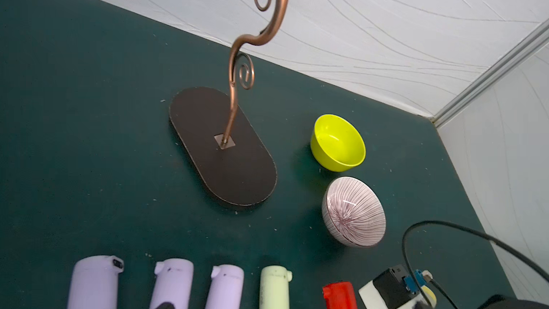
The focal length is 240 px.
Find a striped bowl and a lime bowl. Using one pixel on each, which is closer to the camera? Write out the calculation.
Striped bowl: pixel (351, 205), depth ≈ 42.9 cm
Lime bowl: pixel (337, 144), depth ≈ 50.4 cm
Comparison: 42.9 < 50.4
Closer: striped bowl
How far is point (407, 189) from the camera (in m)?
0.56
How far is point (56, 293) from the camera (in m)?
0.24
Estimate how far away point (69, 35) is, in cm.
37.1
